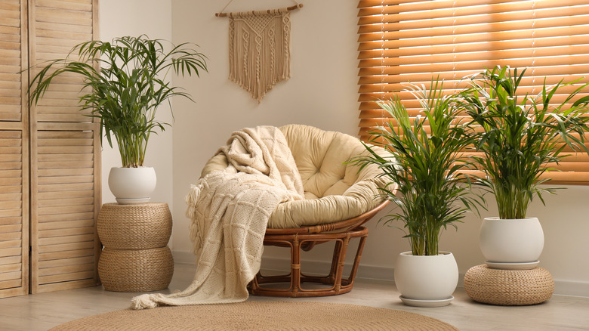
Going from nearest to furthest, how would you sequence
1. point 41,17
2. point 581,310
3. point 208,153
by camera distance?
point 581,310 < point 41,17 < point 208,153

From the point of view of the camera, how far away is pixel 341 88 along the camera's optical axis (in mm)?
4430

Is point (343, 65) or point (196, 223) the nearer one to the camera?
point (196, 223)

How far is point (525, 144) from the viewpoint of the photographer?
3330 mm

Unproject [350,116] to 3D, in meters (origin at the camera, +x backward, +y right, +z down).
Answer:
(-4.40, 0.36, -0.32)

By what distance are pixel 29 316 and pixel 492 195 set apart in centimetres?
254

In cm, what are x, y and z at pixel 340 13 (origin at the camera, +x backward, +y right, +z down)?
(-442, 30, -99)

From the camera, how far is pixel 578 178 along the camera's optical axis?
3568mm

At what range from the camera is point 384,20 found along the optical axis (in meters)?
4.21

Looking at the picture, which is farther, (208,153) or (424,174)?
(208,153)

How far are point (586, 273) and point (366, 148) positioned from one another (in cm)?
136

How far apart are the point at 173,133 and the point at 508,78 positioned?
104 inches

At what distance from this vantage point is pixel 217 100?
495 cm

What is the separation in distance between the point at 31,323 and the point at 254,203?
1186 mm

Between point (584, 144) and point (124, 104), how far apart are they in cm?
252

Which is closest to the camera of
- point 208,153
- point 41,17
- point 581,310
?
point 581,310

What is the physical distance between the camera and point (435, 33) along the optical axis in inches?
160

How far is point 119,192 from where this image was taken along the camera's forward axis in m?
3.90

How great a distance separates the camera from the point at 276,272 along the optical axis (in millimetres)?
4547

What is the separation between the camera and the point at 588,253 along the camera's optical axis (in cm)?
362

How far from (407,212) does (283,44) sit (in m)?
1.56

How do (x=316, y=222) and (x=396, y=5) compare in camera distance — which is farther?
(x=396, y=5)

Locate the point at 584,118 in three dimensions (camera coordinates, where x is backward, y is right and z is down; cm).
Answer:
(-328, 141, -23)
